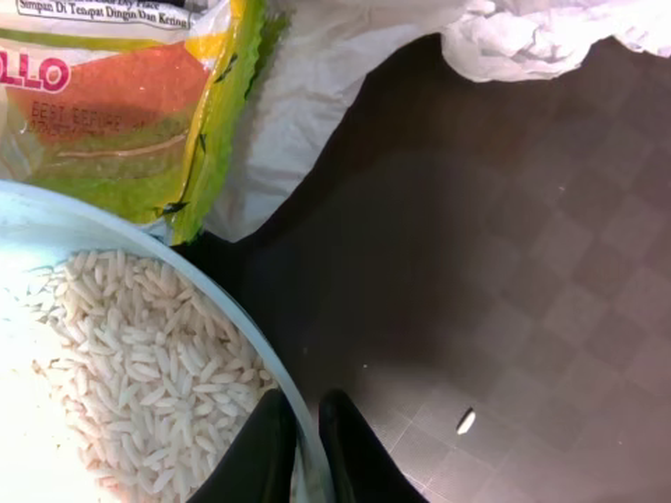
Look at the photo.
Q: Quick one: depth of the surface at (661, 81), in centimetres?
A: Around 11.1 centimetres
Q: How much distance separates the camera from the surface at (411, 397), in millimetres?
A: Around 115 millimetres
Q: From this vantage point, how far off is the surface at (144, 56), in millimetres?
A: Around 94 millimetres
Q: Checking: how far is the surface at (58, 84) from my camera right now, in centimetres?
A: Around 9.9 centimetres
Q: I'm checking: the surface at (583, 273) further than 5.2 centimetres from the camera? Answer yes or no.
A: Yes
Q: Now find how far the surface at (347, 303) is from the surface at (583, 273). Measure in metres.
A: Around 0.058 metres
